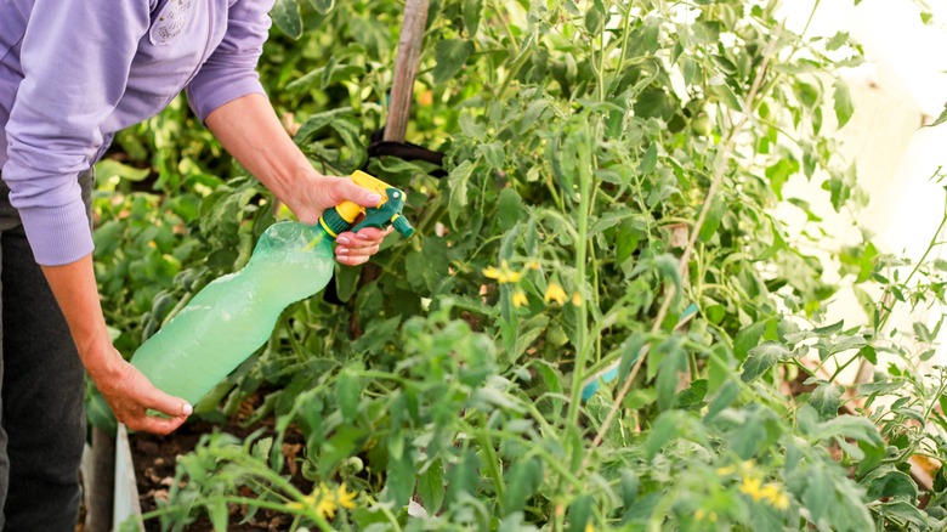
The spray bottle and the spot at (885, 54): which of them is farther from the lens? Use a full sentence. -> Between the spray bottle and the spot at (885, 54), the greater distance from the camera belongs to the spot at (885, 54).
camera to the ribbed cuff located at (220, 92) distance pls
Use a full sentence. -> The depth at the ribbed cuff located at (220, 92) is 2.02m.
Estimate the distance between the camera and the spray nozzle. Tell me briefly. -> The depth of the spray nozzle is 1.88m.
Estimate the distance between the camera and the spot at (108, 278). Tell me briefly. -> The spot at (108, 278) appears at a camera distance of 2.68m.
Can you measure the spray nozzle located at (372, 213) to the ribbed cuff located at (220, 92)? Use a full sentence. -> The distance of the spray nozzle located at (372, 213) from the ribbed cuff located at (220, 92) is about 0.27m.
Please verify whether the lens is less than 3.4m from the spot at (204, 317). -> yes
What's the depth of the spot at (878, 37) in this frame? Use a full sentence. -> From the viewpoint of this photo, the spot at (878, 37) is 2.43m away.
